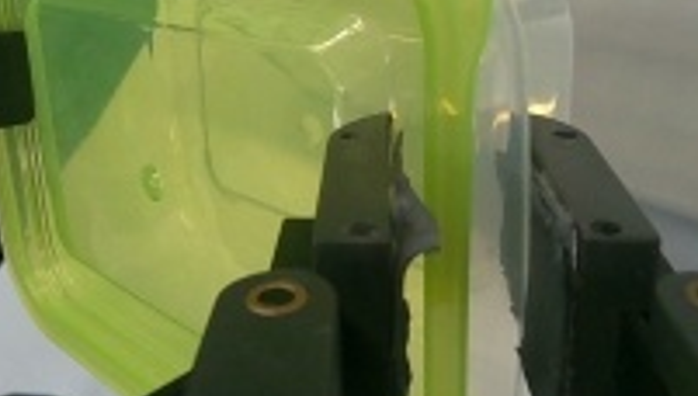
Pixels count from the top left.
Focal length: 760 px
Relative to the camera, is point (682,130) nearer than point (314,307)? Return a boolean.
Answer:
False
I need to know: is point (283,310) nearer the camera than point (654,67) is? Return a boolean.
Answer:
True
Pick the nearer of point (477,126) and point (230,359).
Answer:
Point (230,359)
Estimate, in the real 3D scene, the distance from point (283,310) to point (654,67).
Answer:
About 30.8 cm
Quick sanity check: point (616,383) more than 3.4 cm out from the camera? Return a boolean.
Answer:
True
